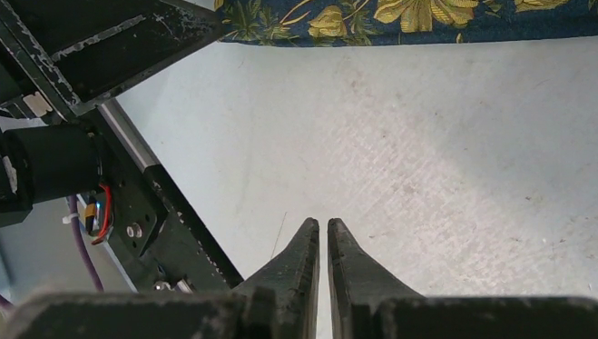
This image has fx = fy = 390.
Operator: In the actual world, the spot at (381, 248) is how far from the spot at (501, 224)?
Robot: 0.065 meters.
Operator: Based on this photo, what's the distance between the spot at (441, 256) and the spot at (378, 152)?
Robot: 0.062 meters.
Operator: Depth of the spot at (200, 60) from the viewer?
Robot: 0.272 meters.
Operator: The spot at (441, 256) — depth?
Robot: 0.191 meters.
